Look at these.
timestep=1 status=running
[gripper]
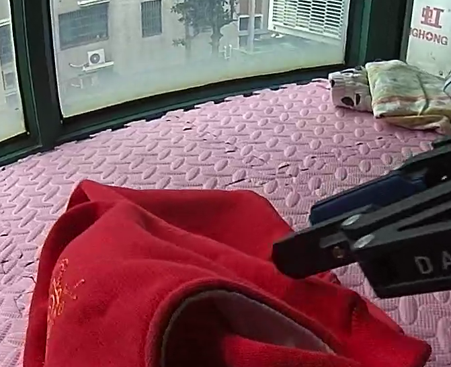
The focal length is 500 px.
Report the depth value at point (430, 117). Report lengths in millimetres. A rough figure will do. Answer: 656 mm
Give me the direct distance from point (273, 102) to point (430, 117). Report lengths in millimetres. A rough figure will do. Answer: 250 mm
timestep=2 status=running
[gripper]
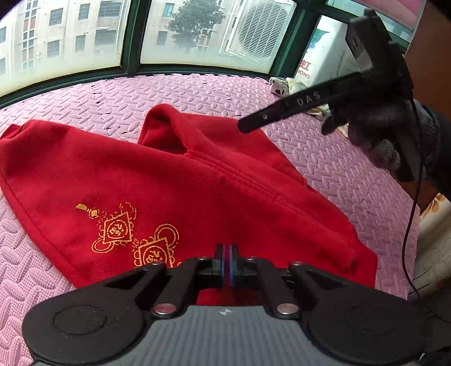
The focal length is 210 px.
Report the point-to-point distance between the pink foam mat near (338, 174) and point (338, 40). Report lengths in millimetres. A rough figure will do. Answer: 889 mm
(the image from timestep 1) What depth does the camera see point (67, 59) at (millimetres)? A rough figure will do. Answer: 733 mm
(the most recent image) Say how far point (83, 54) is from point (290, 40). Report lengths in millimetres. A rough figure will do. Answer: 755 mm
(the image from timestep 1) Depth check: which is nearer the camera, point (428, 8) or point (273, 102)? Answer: Point (273, 102)
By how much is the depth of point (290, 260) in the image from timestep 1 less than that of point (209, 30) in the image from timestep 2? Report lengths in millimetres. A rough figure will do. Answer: 324 mm
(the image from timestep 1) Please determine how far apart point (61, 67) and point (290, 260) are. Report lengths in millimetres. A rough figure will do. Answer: 651 mm
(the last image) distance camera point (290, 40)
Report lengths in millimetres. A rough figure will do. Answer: 644 mm
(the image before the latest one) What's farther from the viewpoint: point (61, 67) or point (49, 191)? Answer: Point (61, 67)
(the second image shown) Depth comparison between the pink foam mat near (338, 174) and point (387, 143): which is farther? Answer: The pink foam mat near (338, 174)
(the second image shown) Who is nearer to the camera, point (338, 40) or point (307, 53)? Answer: Point (338, 40)
